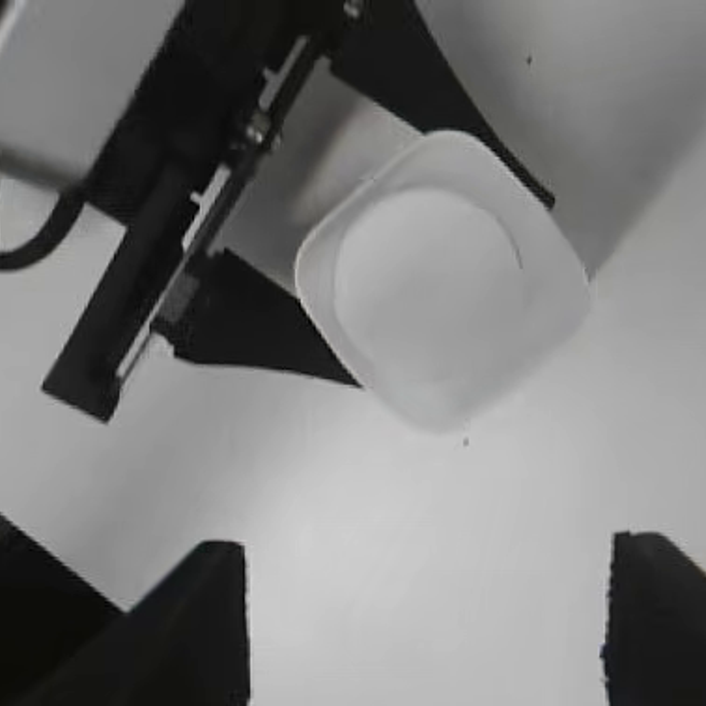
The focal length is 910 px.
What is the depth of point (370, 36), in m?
0.218
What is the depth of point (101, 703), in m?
0.081
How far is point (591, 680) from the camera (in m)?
0.316
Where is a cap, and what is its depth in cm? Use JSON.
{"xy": [437, 262], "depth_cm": 17.6}
